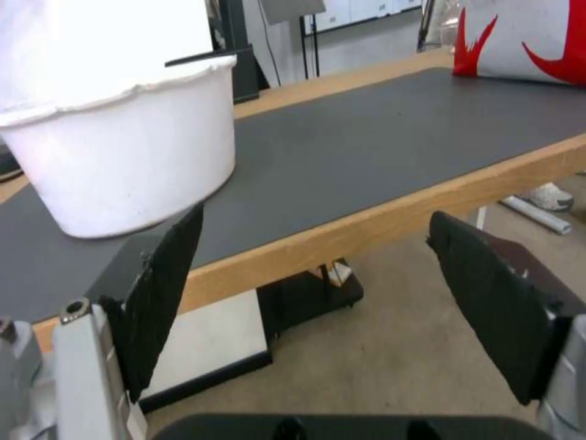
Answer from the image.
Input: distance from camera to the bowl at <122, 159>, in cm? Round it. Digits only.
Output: 25
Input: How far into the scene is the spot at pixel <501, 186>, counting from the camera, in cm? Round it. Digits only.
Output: 28
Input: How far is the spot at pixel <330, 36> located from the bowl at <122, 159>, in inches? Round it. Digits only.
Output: 124
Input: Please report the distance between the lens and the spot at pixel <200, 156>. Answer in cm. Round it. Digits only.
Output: 29
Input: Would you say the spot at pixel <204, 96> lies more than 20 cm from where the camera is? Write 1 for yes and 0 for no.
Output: 1
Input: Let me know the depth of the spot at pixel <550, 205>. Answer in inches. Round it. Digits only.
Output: 60
